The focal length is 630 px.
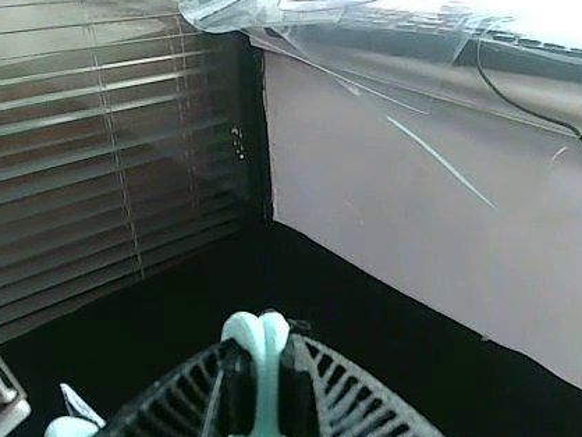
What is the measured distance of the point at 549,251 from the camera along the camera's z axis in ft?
1.770

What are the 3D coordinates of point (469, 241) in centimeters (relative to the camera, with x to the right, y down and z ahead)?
(17.5, 2.2, 60.8)

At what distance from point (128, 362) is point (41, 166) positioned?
8.66 inches

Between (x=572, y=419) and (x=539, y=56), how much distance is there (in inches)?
12.57

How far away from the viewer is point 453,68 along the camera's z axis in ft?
1.692

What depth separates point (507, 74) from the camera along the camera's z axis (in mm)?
487

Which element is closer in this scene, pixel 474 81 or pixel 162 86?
pixel 474 81

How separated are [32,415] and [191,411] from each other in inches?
21.79

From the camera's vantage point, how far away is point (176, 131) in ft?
2.447

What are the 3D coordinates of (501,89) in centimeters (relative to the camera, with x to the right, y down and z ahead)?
(16.3, -9.9, 48.6)

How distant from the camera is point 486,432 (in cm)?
54.2

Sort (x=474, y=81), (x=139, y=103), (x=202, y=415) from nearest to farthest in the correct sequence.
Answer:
(x=202, y=415)
(x=474, y=81)
(x=139, y=103)

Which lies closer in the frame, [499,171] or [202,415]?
[202,415]

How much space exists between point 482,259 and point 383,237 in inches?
5.17

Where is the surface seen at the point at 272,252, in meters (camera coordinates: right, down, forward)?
(-0.025, 0.045, 0.825)

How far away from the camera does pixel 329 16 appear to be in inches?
22.48

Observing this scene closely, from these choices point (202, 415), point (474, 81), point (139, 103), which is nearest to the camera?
point (202, 415)

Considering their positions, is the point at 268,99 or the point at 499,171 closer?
the point at 499,171

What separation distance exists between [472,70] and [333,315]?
1.043 ft

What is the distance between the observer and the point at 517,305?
59.6 cm

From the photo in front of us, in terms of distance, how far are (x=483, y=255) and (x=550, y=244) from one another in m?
0.077

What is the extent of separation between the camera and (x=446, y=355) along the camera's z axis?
0.634 metres

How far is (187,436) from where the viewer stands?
10.2cm
